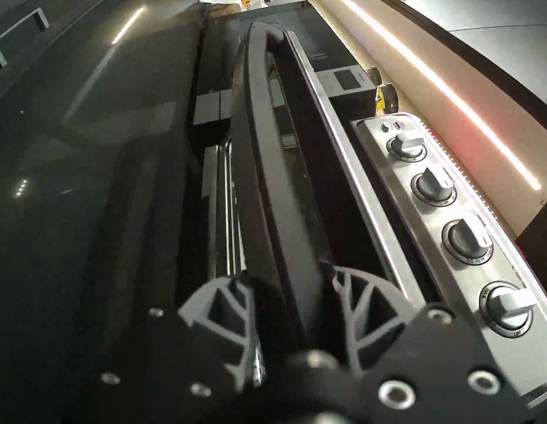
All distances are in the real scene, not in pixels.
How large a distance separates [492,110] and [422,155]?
16.24 inches

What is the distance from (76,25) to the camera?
186 millimetres

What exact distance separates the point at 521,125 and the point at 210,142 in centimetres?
59.9

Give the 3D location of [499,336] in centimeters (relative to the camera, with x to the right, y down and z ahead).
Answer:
(17.7, 10.3, 19.7)

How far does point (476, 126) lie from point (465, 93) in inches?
3.49

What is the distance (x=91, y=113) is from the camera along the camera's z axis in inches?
7.89

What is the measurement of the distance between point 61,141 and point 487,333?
0.33m

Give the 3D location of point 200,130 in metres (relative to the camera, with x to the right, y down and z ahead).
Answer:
(-0.111, -0.121, 0.420)

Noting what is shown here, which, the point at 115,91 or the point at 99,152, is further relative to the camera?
the point at 115,91

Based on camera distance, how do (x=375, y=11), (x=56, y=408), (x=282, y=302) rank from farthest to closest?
(x=375, y=11), (x=56, y=408), (x=282, y=302)

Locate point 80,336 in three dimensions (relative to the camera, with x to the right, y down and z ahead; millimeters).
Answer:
(-107, 70, 151)

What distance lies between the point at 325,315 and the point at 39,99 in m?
0.19

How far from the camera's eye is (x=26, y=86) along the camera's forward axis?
0.14m

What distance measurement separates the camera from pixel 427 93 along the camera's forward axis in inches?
32.69

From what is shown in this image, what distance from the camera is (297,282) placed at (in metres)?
0.10

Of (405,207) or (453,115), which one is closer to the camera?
(405,207)

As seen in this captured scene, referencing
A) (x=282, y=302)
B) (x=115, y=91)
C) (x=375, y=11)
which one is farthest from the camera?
(x=375, y=11)

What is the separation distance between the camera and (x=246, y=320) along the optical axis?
0.273ft

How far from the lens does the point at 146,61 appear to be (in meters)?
0.32

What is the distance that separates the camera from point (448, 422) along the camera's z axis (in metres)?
0.05

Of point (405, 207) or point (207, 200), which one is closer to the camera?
point (405, 207)

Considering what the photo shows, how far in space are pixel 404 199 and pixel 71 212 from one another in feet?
0.96

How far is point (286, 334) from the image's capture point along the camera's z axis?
91mm
